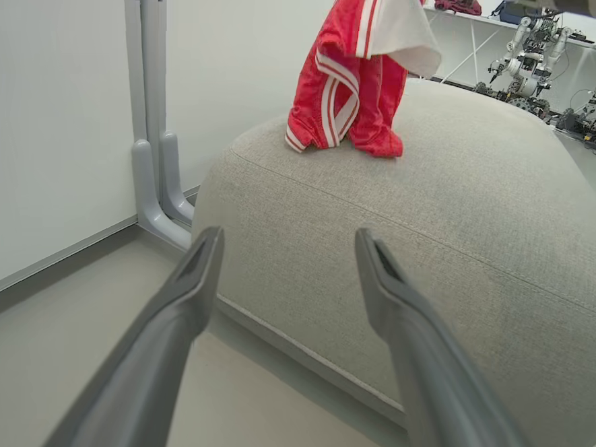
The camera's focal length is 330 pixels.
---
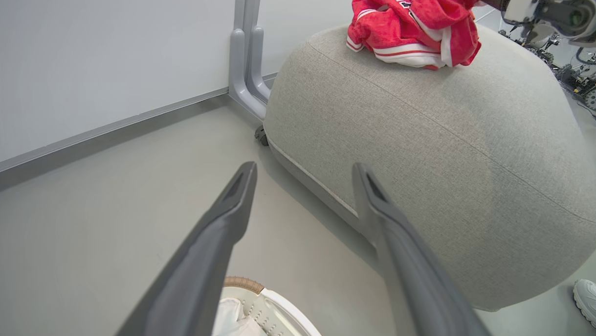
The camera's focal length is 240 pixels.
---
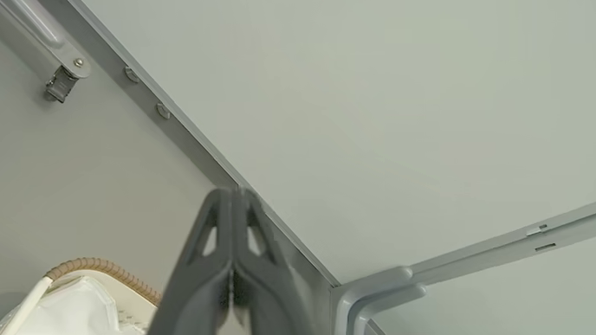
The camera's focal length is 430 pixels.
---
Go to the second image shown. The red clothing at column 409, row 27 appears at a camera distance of 334 mm.
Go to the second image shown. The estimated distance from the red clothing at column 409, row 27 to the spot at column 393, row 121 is 140 mm.
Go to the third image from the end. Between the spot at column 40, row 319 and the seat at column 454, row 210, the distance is 634 mm.
